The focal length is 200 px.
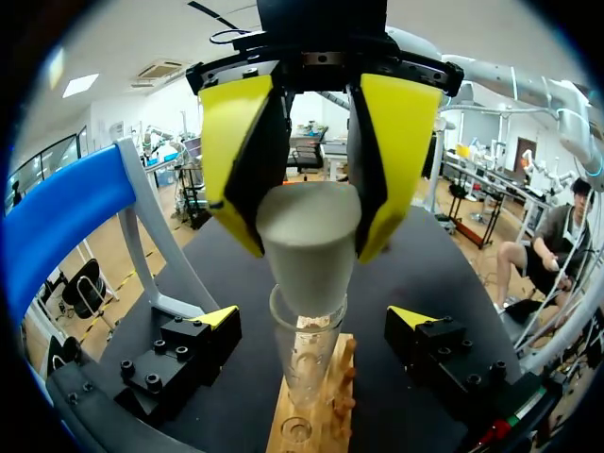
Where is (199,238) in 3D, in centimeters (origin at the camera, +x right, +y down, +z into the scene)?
(-28.5, 0.5, 45.4)

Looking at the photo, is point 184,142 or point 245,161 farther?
point 184,142

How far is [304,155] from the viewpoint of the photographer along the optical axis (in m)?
2.683

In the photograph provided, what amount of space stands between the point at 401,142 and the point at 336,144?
222.4 centimetres

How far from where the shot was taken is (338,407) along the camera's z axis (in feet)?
0.498

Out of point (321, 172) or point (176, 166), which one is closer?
point (176, 166)

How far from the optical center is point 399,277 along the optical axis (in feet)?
1.132

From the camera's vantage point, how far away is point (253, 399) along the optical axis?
0.167 metres

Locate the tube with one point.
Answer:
(307,360)

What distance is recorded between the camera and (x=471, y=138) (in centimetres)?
387.8

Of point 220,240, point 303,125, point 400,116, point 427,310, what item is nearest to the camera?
point 400,116

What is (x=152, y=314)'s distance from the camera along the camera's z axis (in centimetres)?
24.8

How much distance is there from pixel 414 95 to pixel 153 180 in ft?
10.400

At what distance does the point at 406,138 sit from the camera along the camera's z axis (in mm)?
66

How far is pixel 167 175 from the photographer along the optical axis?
372.2 cm

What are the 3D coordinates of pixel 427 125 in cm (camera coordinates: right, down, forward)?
(4.8, -4.6, 6.4)

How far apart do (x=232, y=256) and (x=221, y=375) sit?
0.253 metres

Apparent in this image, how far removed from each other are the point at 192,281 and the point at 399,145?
24.4 cm

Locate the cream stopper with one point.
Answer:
(307,241)
